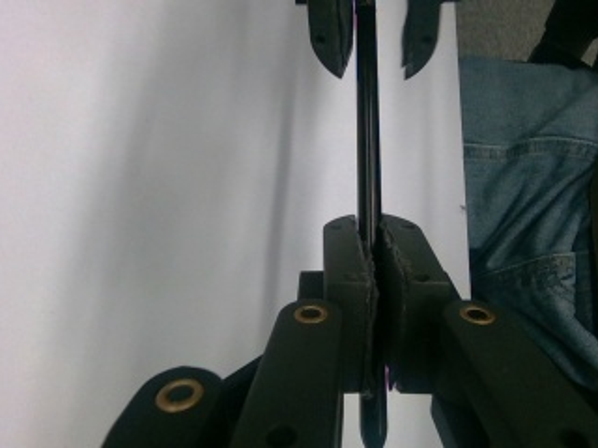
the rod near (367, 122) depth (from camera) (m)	0.094
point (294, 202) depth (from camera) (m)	0.185
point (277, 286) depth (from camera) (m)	0.176
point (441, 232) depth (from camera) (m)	0.179
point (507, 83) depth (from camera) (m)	0.303
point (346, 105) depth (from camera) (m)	0.196
